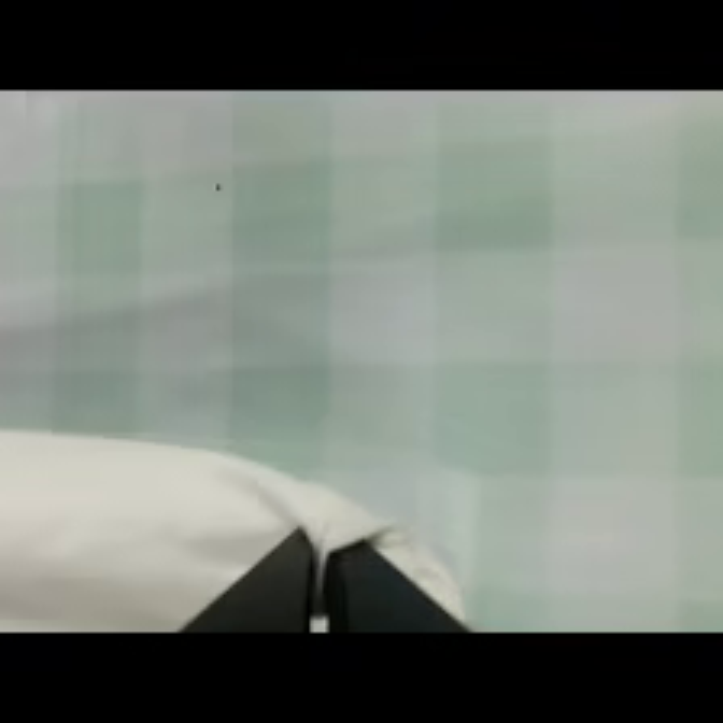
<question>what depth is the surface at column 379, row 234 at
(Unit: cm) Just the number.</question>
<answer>27.3</answer>
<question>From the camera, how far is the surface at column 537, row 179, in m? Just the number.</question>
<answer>0.258</answer>
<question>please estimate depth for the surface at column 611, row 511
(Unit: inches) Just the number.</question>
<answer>9.7</answer>
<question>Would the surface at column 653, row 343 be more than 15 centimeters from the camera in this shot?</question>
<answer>Yes</answer>
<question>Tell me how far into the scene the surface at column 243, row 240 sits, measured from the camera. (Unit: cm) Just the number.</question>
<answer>28.8</answer>
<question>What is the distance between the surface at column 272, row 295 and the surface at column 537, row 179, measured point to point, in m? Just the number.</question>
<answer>0.103</answer>
